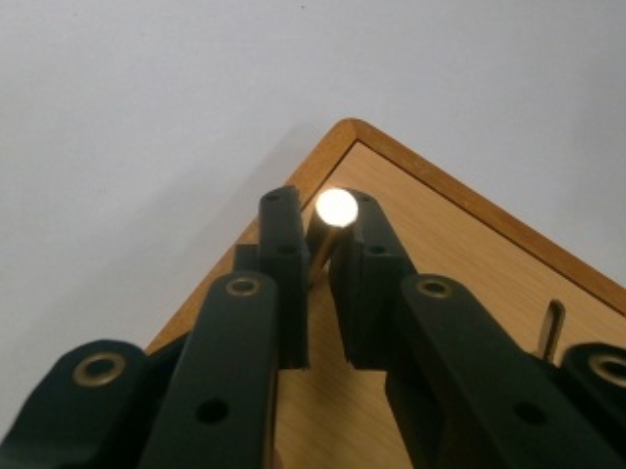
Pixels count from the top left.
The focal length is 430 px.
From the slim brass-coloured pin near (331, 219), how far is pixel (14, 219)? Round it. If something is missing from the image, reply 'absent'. 9 centimeters
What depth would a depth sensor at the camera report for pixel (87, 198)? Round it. 12 centimeters
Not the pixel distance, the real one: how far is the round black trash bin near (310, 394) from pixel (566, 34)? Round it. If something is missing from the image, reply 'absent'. absent
